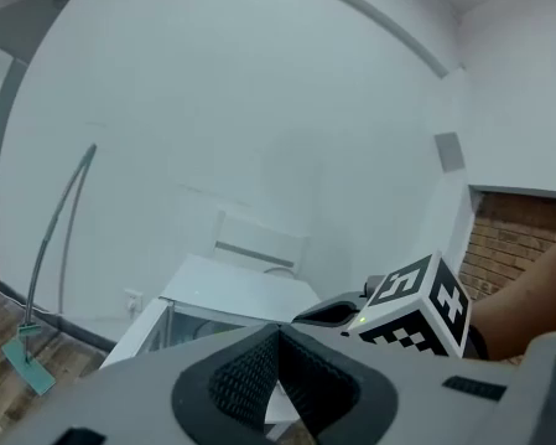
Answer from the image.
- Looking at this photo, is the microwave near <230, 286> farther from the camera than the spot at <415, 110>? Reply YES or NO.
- NO
